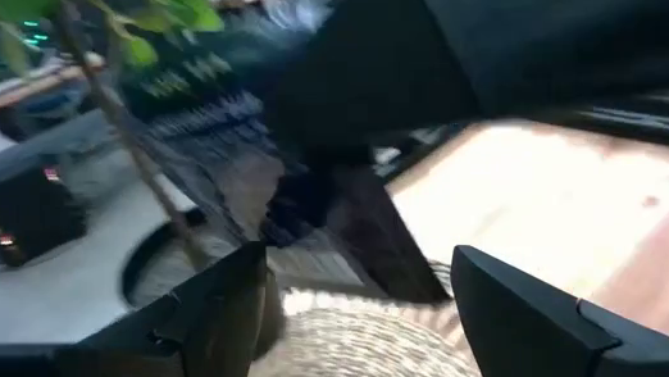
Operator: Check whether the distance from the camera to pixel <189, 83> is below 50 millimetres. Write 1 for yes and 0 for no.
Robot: 0
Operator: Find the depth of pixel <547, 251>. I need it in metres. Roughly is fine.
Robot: 0.35 metres
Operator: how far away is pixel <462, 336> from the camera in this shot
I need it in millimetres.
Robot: 301 millimetres
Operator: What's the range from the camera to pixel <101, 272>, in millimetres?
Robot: 2118 millimetres
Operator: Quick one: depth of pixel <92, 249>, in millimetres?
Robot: 2355 millimetres
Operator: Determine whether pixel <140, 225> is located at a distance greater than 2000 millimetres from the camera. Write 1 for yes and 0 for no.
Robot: 1
